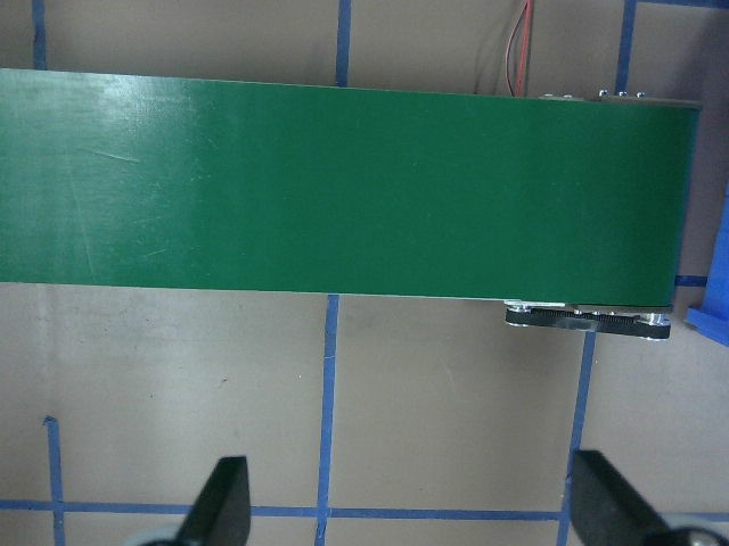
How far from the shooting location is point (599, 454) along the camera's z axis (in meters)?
0.141

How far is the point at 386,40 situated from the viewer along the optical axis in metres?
0.435

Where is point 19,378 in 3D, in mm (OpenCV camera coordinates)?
(-308, 94, 469)

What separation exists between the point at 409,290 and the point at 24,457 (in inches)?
15.27

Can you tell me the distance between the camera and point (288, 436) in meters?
0.491

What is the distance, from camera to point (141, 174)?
14.86 inches

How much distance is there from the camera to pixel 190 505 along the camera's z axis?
0.498 metres

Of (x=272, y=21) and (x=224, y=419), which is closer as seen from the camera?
(x=272, y=21)

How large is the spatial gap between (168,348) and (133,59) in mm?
245

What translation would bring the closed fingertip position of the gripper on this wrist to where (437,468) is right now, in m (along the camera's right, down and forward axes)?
(0.056, 0.128, 0.343)

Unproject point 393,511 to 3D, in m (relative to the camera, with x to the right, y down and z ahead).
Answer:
(0.026, 0.229, 0.509)

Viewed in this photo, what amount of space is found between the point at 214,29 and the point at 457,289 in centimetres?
28.5

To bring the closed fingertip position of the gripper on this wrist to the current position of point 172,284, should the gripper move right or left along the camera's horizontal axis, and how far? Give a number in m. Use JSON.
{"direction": "left", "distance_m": 0.155}

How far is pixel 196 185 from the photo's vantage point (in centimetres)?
38.0

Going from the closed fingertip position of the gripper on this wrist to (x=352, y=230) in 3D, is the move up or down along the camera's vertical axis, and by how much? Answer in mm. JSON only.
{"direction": "up", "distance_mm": 89}

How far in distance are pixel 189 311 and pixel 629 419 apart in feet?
1.383

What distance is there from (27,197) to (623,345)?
50.8 cm

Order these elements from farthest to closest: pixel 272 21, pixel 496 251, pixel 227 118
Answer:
pixel 272 21, pixel 496 251, pixel 227 118

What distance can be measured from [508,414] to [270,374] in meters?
0.225

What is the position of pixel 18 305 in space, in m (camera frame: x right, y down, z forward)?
(-0.302, 0.028, 0.457)

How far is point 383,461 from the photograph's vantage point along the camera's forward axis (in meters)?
0.499

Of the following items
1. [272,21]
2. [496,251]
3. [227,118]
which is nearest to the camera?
[227,118]

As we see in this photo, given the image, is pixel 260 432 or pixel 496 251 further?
pixel 260 432

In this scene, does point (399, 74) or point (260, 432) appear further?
point (260, 432)

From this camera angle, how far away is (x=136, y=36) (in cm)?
42.6

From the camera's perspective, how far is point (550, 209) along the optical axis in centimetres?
39.5

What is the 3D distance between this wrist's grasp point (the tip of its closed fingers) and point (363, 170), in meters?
0.260
